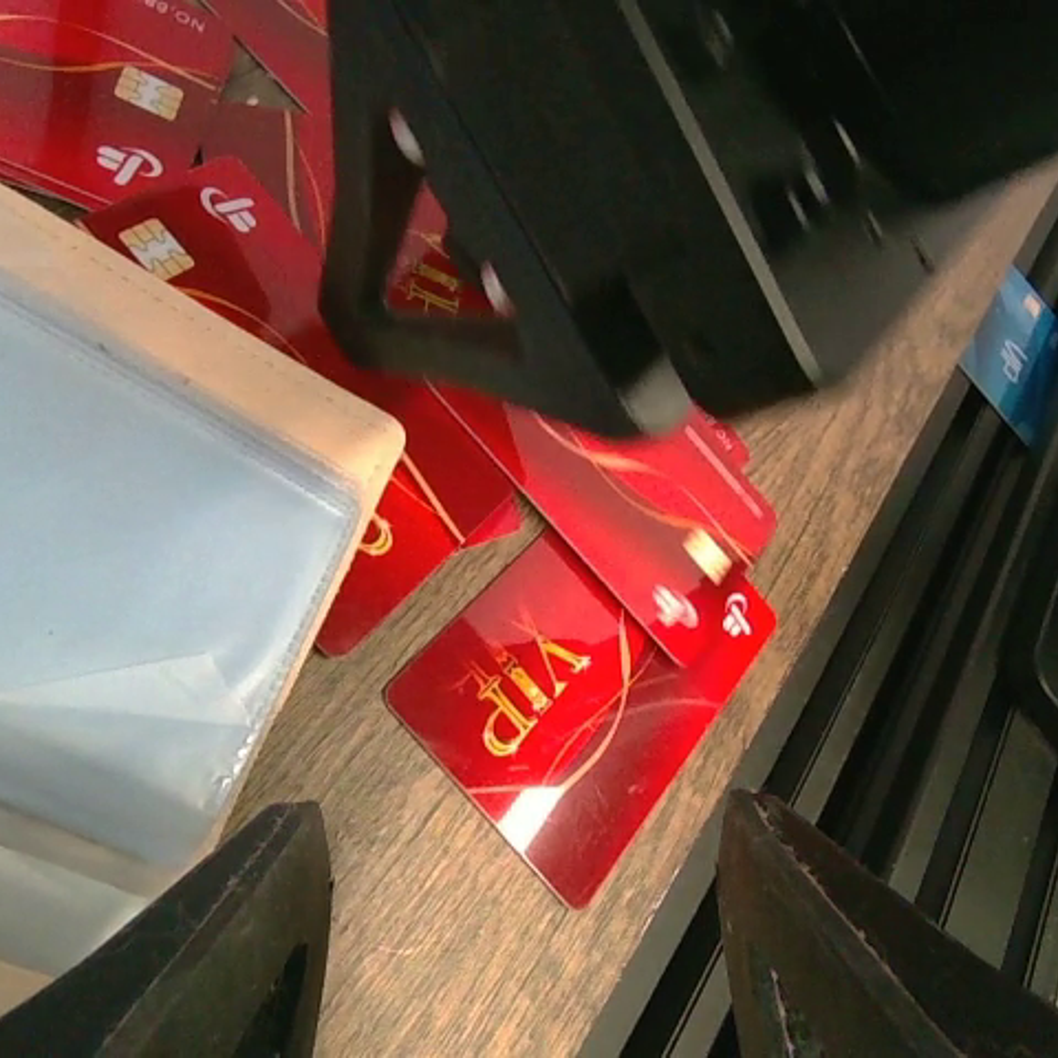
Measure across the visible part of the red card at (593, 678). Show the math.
True size ≈ 5.3 cm
Edge pixels: (497, 582), (681, 766)
Size in pixels = sqrt((681 - 497)^2 + (766 - 582)^2) = 260 px
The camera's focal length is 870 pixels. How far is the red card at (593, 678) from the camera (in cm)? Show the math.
Distance from the camera = focal length * true size / size in pixels = 870 * 5.3 / 260 = 17.7 cm
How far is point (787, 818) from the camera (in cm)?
8.3
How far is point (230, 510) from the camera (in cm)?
13.4
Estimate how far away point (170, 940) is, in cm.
6.2
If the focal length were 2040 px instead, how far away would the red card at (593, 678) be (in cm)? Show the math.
Distance from the camera = focal length * true size / size in pixels = 2040 * 5.3 / 260 = 41.6 cm
